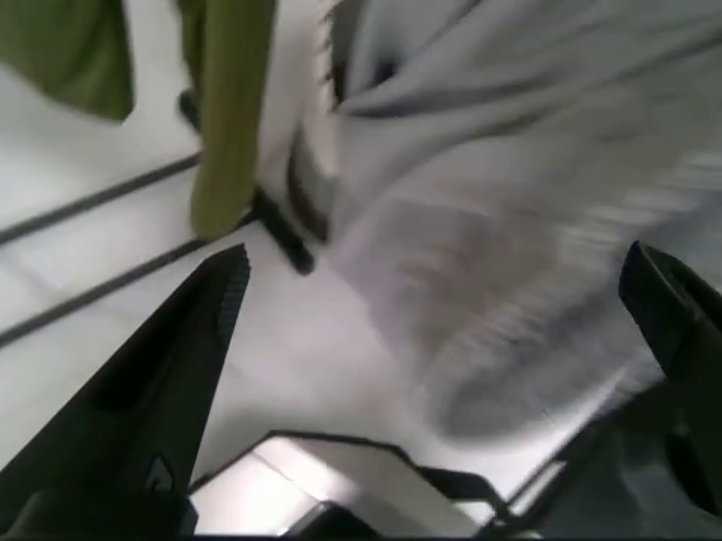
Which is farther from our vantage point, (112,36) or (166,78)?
(166,78)

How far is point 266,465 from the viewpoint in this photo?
0.514m

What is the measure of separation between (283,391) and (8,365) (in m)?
0.381

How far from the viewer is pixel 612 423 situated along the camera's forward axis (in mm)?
375

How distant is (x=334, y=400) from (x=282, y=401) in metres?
0.087

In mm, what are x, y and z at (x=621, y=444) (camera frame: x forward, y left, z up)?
(370, -207, -138)

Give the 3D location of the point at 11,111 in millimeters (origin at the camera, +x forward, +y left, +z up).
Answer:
(844, 576, 263)

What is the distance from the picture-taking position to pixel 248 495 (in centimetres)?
50.2

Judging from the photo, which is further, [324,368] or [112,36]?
[324,368]

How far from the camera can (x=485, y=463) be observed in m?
0.868

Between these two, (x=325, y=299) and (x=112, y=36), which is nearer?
(x=112, y=36)

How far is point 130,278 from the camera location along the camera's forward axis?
793 millimetres

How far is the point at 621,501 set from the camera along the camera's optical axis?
0.358 metres

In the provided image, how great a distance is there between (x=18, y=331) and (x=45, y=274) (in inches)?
3.58

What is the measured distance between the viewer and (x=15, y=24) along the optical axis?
0.376m

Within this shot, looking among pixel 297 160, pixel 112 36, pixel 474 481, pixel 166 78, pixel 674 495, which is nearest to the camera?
pixel 674 495

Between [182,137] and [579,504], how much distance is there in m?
0.855

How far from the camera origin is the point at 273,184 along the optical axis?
3.031ft

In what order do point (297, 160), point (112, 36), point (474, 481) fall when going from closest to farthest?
point (112, 36), point (474, 481), point (297, 160)

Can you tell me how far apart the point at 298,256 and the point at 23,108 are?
1.699 feet

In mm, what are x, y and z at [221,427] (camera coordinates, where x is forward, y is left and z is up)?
(756, 209, -240)

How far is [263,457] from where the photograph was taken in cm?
51.6

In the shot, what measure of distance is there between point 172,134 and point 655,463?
0.886 m
